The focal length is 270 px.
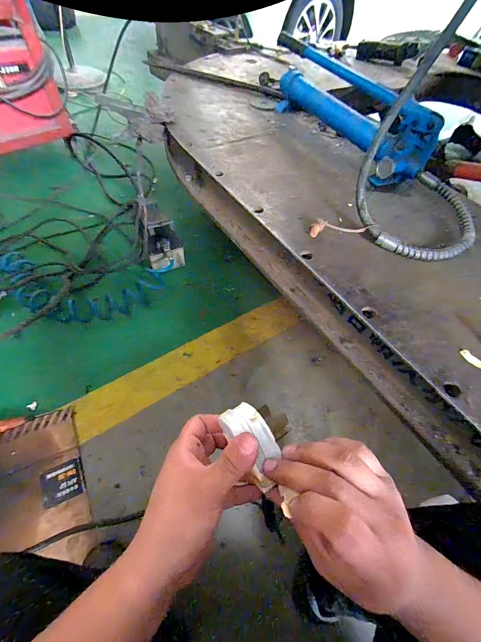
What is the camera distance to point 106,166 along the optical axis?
152.1cm

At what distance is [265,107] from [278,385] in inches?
36.05

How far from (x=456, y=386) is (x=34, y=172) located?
187.1 centimetres

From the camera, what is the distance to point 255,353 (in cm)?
96.8

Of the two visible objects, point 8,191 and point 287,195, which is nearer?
point 287,195

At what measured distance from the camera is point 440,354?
1.302 ft

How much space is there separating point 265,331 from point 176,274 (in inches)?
17.06

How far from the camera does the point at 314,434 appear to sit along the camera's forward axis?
0.862m

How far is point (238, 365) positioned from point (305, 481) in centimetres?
75.4

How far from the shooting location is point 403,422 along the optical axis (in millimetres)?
458

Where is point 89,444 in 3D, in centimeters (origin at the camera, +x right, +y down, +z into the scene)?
(-40.6, 33.0, 72.1)

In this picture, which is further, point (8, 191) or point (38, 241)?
point (8, 191)

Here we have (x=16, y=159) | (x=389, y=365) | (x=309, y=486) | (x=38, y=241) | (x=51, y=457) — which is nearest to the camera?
(x=309, y=486)

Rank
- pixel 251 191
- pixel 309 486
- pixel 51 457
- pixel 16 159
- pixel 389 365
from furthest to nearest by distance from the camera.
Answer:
pixel 16 159 > pixel 51 457 > pixel 251 191 > pixel 389 365 > pixel 309 486

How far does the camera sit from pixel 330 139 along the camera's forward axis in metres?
0.783

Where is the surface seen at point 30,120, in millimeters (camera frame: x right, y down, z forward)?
(-976, -928, 1245)

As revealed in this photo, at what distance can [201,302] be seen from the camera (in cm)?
113.9

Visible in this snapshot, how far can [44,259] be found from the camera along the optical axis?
101.5 cm

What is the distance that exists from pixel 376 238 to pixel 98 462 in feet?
2.765

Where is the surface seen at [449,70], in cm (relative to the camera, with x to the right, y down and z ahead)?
(127.8, -153.3, 164.5)

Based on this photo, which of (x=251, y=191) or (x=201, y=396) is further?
(x=201, y=396)

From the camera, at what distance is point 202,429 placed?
0.913 ft

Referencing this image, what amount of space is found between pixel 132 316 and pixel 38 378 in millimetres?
357
